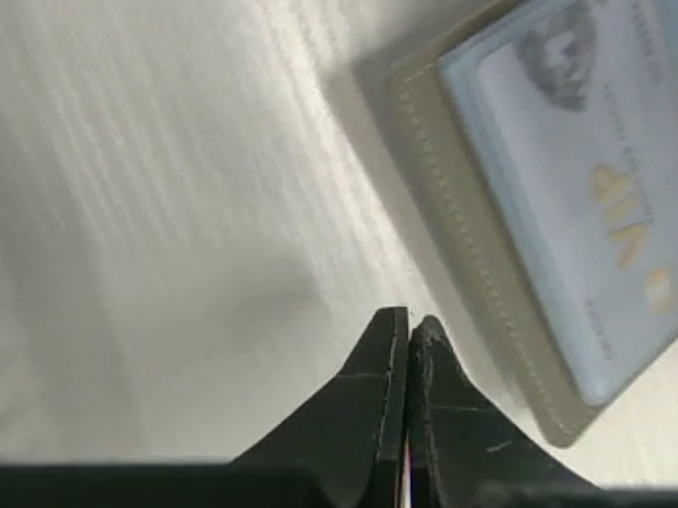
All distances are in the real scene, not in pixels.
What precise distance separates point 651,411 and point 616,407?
0.045ft

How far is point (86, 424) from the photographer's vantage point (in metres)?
0.159

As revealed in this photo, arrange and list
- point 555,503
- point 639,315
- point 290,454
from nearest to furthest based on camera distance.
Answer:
1. point 555,503
2. point 290,454
3. point 639,315

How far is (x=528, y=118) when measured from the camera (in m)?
0.168

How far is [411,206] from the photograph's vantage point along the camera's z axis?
0.571 ft

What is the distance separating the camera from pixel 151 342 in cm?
16.0

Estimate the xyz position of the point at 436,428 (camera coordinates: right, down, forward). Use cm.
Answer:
(1.1, 2.0, 8.9)

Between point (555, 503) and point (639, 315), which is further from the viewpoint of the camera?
point (639, 315)

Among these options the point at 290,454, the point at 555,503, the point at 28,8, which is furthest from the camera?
the point at 28,8

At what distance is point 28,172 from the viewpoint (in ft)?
0.476

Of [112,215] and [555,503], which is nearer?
[555,503]

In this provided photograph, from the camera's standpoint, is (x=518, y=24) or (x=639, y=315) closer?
(x=518, y=24)

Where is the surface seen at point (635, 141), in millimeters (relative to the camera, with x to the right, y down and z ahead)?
(73, -28, 181)

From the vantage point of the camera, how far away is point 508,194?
170 mm

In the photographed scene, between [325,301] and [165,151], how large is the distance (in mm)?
48

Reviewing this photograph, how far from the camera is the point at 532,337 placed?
18.1 centimetres

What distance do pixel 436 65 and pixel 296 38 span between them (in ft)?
0.097

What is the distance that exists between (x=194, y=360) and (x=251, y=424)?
0.021m

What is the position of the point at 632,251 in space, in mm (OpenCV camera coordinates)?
(74, -1, 187)

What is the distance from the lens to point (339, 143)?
0.165m

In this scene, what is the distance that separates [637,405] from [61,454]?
0.152m

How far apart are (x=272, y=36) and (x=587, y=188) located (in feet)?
0.266

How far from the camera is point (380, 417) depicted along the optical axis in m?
0.093
